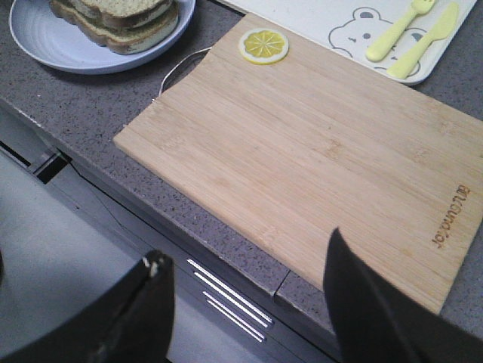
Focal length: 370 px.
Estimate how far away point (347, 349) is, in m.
0.096
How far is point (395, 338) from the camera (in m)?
0.067
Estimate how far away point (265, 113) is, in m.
0.391
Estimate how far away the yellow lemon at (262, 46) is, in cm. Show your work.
Real size ≈ 5.8 cm
Edges: (238, 46), (288, 46)
Apparent size = 288 - 238 = 50 px
Depth = focal length × real size / apparent size = 370 × 5.8 / 50 = 42.9 cm
